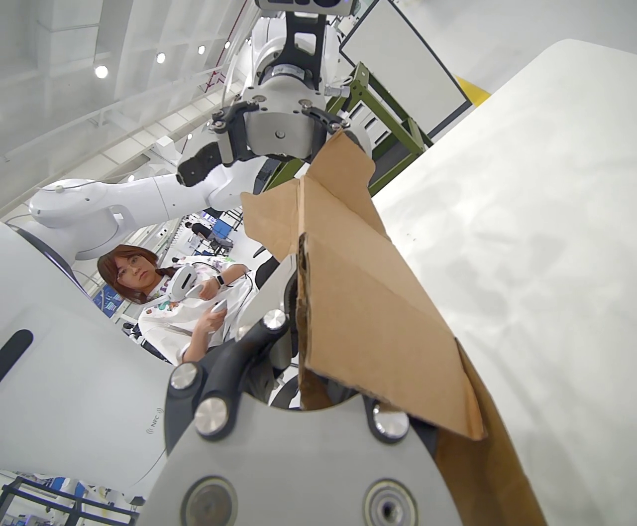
[request] the depth at the point at (135, 33), in cm? Tell me briefly.
[reply] About 374.7 centimeters.
[request] Kindly provide the distance between the point at (105, 163) and the point at (149, 72). Answer in cm. Answer in a sentence.
[reply] My estimate is 205.7 centimeters.
[request] Check whether the point at (335, 412) lies at a greater depth than the point at (513, 294).
[reply] No.
